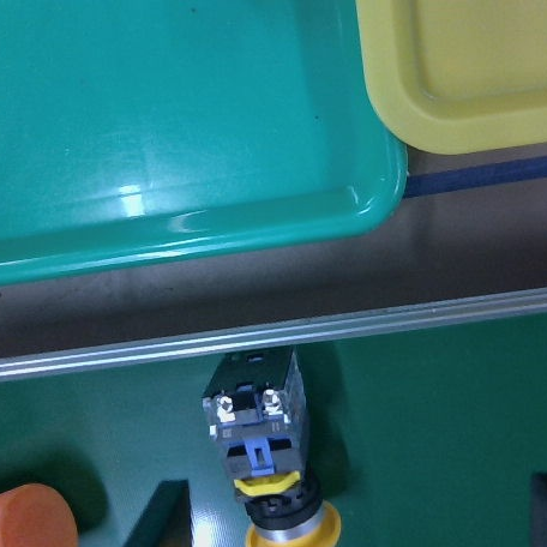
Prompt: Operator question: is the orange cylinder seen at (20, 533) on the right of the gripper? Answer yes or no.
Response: no

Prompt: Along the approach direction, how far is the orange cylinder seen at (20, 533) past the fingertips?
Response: 6.4 centimeters

